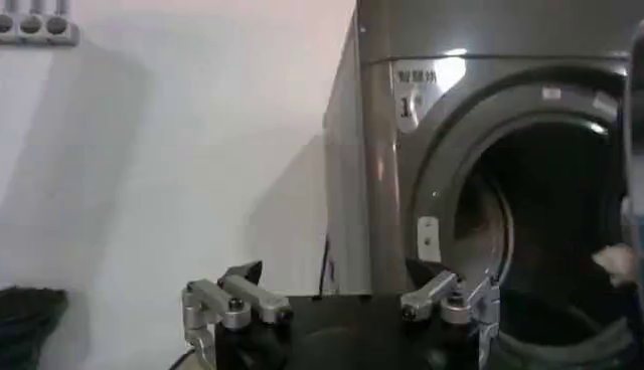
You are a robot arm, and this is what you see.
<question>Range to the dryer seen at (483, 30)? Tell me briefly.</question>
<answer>Somewhere near 56.9 centimeters.</answer>
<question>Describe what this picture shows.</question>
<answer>A two-jawed gripper with metal linkages faces a white wall and a large grey front-loading laundry machine with an open round drum, with a dark cloth-like item at the lower left.</answer>
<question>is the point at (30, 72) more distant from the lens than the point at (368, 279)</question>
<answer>yes</answer>
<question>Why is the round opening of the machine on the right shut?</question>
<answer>It isn't shut; it's open.</answer>
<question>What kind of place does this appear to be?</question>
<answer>It looks like a laundry area with a plain white wall.</answer>
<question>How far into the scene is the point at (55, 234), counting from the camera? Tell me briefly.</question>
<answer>122.5 centimeters.</answer>
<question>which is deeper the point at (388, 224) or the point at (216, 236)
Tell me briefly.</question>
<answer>the point at (216, 236)</answer>
